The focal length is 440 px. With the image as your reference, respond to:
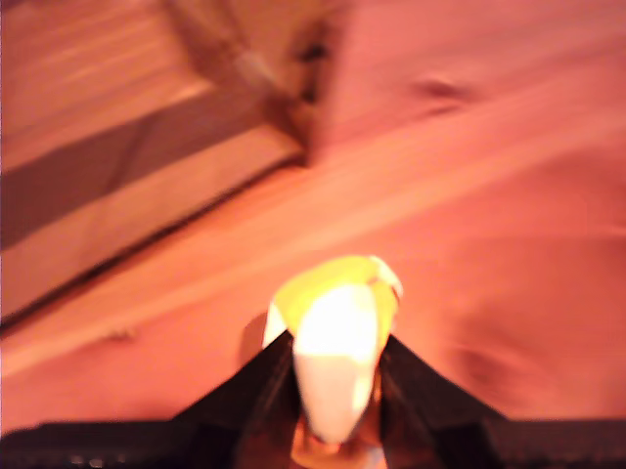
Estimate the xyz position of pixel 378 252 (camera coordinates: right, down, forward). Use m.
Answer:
(0.026, 0.006, 0.188)

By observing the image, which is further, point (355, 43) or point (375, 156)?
point (355, 43)

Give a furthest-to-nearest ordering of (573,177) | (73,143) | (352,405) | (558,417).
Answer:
(573,177)
(73,143)
(558,417)
(352,405)

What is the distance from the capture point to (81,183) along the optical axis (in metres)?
0.182

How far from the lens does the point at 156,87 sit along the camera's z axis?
213 millimetres

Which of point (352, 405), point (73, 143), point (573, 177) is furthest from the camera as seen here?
point (573, 177)

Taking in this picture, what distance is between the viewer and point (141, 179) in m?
0.186

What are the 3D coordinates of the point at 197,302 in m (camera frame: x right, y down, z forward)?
(-0.045, 0.024, 0.168)

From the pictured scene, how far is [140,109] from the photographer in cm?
20.5

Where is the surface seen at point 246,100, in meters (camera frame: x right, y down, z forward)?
(-0.033, -0.067, 0.215)

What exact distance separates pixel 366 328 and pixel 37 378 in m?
0.120

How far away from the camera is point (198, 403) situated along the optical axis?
0.084 m

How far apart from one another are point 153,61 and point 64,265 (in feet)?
0.375

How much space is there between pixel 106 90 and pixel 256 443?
0.189m

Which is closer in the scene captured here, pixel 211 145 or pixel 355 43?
pixel 211 145

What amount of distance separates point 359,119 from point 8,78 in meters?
0.168

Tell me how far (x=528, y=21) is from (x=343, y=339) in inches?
10.97

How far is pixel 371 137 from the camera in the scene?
0.220 m

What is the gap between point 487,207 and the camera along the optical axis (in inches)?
8.10

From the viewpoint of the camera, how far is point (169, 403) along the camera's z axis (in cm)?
15.0

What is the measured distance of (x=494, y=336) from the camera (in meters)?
0.175

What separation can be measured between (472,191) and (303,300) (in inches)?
5.18

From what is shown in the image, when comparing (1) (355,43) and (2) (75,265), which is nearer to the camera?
(2) (75,265)
